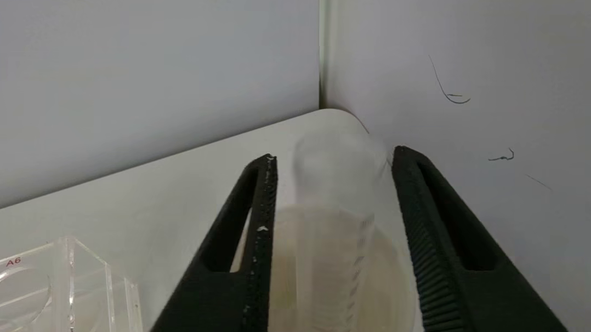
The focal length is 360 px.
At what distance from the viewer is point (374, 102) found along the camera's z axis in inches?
10.22

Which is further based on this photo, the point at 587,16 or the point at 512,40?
the point at 512,40

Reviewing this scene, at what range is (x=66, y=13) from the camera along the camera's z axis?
0.207m

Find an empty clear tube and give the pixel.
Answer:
[337,206]

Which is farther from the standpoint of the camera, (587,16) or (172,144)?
(172,144)

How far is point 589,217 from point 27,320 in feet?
0.834

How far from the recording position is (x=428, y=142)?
20.9 cm

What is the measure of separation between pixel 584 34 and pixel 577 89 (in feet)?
0.056

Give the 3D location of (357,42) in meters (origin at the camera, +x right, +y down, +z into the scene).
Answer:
(0.043, -0.086, 0.251)

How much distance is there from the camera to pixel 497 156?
15.9 centimetres

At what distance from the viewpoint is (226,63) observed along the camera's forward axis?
0.896 ft

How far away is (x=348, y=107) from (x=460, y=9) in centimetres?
16.0

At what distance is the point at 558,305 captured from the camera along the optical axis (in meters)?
0.152

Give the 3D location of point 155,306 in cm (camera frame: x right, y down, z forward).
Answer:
(-8.6, 8.7, 22.0)

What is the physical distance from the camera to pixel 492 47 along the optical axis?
0.467 feet

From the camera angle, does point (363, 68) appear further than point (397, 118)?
Yes

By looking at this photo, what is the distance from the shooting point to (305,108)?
1.118ft

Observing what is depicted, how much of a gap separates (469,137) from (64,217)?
27.5cm
